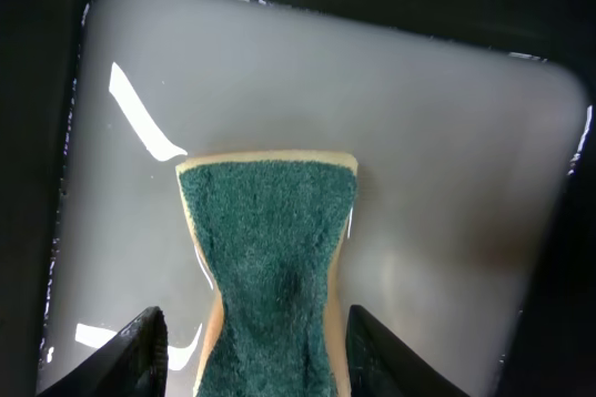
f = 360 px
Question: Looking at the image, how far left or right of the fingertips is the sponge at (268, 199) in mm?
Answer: 4 millimeters to the right to line up with the sponge at (268, 199).

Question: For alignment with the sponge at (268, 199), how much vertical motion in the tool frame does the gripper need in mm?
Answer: I'd say 27 millimeters up.

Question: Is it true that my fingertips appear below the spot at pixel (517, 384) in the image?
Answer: No.

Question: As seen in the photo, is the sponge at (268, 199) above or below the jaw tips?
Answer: In the photo, the sponge at (268, 199) is above the jaw tips.

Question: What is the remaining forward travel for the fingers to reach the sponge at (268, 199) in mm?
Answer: Looks like 22 millimeters.

